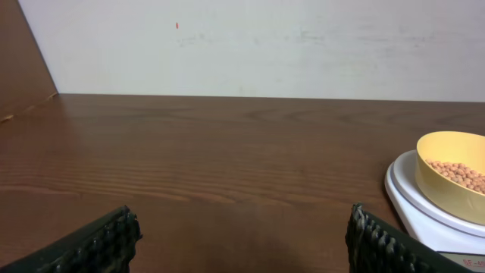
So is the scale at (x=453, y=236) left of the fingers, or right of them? Right
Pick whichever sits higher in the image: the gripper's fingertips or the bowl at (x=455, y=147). The bowl at (x=455, y=147)
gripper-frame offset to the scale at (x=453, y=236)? 0.21 metres to the right, 0.13 metres down, 0.11 metres forward
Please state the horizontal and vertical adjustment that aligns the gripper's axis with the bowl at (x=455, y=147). 0.26 metres to the right, 0.07 metres down
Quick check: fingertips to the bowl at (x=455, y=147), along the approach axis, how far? 0.20 metres
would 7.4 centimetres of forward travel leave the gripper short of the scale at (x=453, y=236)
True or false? True
